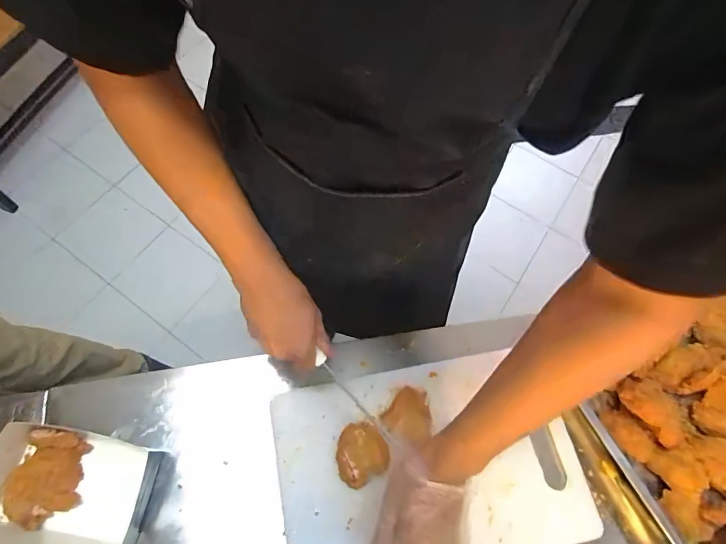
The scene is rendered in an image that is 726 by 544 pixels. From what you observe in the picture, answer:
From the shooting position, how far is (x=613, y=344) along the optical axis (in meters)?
0.338

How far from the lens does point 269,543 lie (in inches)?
20.14

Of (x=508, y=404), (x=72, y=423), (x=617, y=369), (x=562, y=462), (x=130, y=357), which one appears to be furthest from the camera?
(x=130, y=357)

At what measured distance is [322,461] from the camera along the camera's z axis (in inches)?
21.18

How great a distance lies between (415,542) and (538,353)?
0.758 ft

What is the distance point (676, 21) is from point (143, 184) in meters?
1.731

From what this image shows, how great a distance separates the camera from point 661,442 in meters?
0.586

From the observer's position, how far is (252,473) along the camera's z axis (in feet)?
1.804

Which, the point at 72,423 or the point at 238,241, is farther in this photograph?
the point at 72,423

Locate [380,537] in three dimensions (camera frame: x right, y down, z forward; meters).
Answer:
(0.016, 0.278, 0.428)

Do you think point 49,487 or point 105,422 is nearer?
point 49,487

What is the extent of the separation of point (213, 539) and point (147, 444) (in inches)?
5.91

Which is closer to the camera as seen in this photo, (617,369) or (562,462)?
(617,369)

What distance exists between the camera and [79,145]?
1.557 m

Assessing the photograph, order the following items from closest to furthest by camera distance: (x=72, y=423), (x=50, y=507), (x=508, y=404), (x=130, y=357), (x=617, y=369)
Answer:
(x=617, y=369) → (x=508, y=404) → (x=50, y=507) → (x=72, y=423) → (x=130, y=357)

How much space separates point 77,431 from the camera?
498mm

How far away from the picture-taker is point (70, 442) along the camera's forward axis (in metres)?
0.491

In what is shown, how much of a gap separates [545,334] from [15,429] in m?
0.621

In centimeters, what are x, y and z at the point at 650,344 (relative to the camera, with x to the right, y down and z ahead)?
(21.0, 5.4, 32.0)

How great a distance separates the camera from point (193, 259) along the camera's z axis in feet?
4.827

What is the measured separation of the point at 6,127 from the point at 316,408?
178.9 cm

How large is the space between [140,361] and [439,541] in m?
1.039

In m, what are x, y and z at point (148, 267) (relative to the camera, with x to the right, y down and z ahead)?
(-0.802, -0.017, 1.444)
